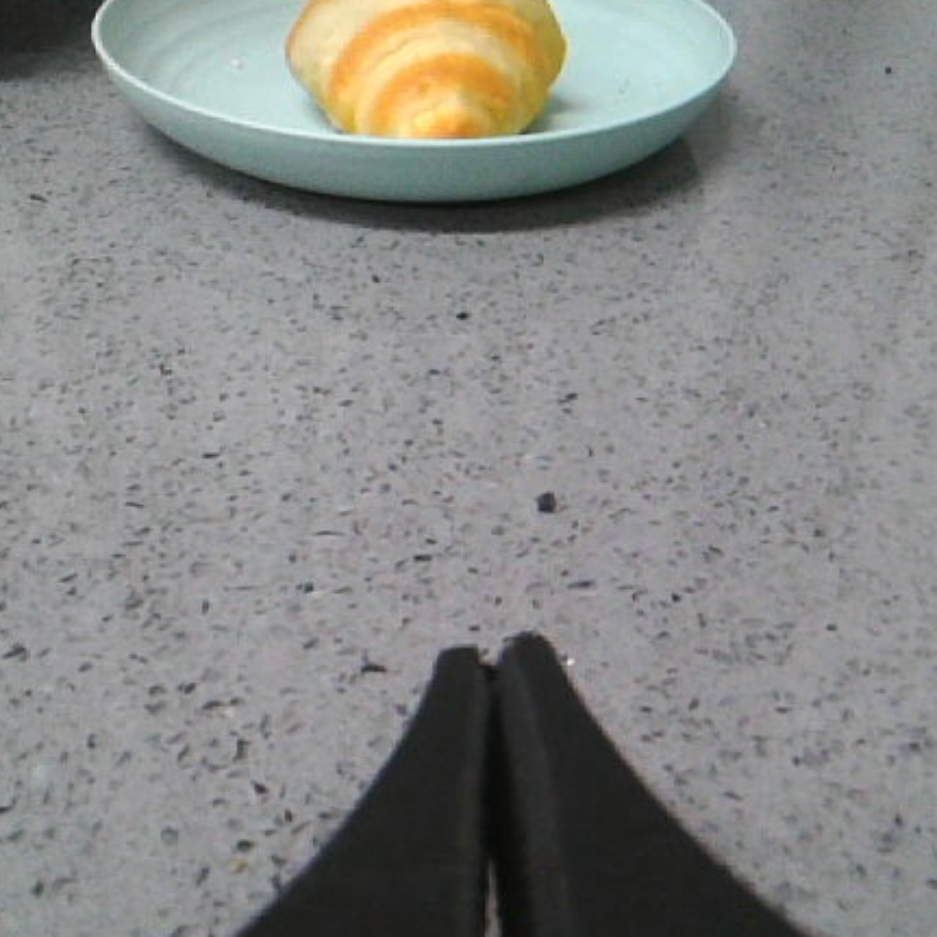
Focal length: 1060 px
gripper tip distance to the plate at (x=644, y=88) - 30.1 cm.
